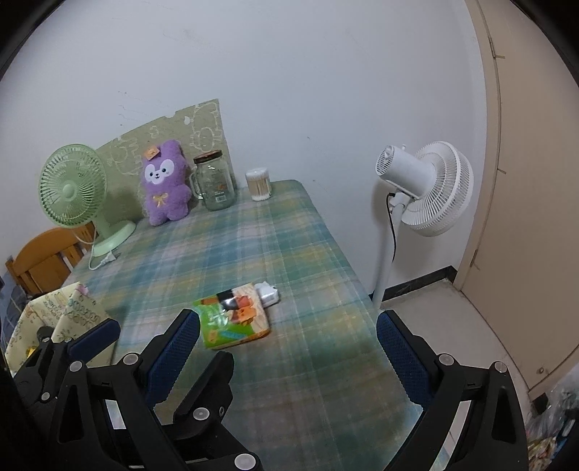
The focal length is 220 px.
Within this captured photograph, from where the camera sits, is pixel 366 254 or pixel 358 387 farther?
pixel 366 254

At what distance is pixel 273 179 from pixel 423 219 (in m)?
0.438

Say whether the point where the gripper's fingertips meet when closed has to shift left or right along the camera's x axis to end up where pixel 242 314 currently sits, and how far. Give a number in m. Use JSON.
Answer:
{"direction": "left", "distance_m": 0.047}

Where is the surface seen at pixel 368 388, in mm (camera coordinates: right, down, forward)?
(72, 122, 160)

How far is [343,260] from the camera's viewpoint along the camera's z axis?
310 millimetres

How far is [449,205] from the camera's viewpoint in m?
0.423

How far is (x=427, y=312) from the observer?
965 millimetres

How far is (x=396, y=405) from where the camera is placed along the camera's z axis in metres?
0.139

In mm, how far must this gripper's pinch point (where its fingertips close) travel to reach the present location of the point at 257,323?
100

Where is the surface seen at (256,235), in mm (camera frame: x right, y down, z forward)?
(-56, -25, 399)

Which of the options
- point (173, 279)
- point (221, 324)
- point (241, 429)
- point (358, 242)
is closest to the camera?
point (241, 429)

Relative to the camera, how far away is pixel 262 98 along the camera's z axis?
19.61 inches

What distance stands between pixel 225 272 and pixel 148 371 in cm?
26.9

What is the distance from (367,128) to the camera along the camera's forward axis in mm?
582

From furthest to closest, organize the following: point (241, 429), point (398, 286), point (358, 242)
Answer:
point (398, 286), point (358, 242), point (241, 429)

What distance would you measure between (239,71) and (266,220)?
1.386 feet

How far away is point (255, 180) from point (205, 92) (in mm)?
297

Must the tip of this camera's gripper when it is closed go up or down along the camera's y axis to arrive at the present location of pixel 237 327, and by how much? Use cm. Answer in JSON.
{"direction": "down", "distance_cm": 4.2}

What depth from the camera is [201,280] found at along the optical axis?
1.049ft

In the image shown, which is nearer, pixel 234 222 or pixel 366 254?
pixel 234 222

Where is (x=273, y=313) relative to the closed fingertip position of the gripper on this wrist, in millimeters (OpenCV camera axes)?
(-17, 38, 122)

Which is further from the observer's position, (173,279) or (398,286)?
(398,286)

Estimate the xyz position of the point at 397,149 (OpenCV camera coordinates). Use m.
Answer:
(0.273, -0.249, 0.469)

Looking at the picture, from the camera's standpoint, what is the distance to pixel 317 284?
278 mm

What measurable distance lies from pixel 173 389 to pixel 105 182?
51.0 cm

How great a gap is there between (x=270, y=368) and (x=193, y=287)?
7.03 inches

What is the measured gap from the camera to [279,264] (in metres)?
0.322
